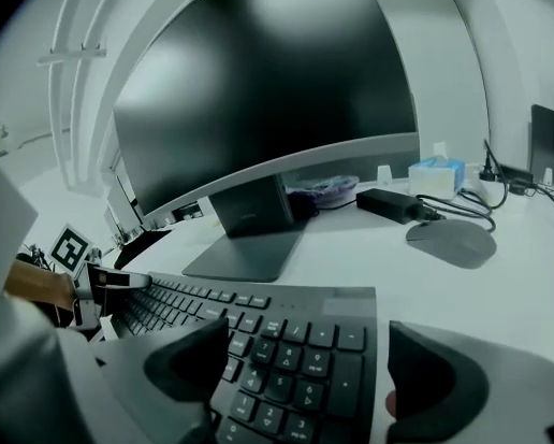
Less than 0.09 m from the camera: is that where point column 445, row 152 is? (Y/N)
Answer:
N
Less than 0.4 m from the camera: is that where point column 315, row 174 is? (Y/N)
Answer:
N
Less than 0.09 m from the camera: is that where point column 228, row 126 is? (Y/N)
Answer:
N
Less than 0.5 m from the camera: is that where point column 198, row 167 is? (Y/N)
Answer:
Y
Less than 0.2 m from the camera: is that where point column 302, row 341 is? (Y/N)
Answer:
Y
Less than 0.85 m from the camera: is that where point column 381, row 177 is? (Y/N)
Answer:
Y
